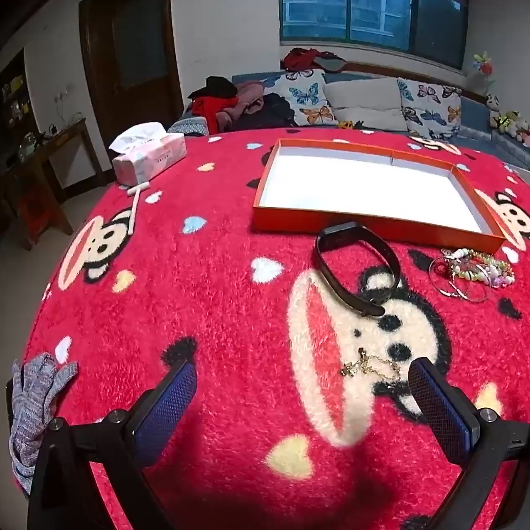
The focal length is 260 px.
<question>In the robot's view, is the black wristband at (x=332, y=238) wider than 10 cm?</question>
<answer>no</answer>
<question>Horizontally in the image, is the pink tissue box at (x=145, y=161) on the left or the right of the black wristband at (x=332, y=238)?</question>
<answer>left</answer>
